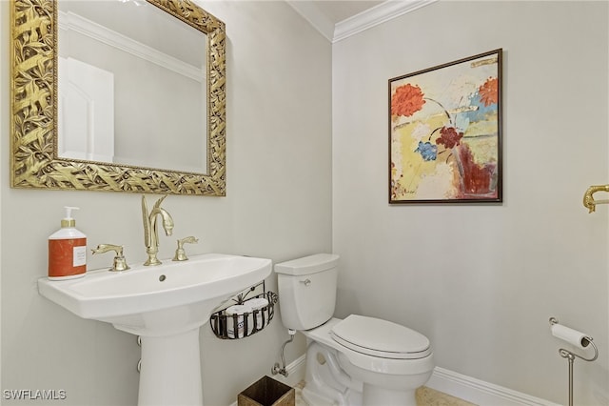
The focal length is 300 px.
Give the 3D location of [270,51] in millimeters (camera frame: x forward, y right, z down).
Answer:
(1651, -189, -843)

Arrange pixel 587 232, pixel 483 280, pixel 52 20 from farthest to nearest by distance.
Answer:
pixel 483 280 → pixel 587 232 → pixel 52 20

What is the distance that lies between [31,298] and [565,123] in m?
2.19

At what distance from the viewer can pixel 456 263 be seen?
5.52 feet

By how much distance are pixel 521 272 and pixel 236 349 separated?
58.4 inches

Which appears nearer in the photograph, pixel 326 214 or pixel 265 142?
pixel 265 142

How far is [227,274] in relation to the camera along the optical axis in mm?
1145

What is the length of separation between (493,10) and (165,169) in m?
1.84

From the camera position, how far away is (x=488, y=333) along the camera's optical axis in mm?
1590

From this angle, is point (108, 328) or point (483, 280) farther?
point (483, 280)

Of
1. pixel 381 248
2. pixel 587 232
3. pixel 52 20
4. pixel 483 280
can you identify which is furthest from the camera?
pixel 381 248

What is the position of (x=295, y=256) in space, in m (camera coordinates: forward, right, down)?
(1.80, -0.06, 0.33)

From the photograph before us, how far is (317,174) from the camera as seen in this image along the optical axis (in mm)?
2014

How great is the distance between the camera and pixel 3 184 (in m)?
0.81

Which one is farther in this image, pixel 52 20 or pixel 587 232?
pixel 587 232

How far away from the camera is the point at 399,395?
1.38 metres

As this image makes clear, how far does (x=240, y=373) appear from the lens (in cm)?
146

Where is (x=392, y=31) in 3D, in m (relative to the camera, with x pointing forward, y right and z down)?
(1.91, 0.57, -1.11)

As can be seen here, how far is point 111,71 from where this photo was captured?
3.44ft

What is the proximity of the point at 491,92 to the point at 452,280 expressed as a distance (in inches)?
41.2

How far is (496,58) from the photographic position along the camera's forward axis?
1552 millimetres

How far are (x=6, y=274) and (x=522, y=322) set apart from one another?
2083 millimetres

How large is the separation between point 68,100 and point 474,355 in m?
2.15
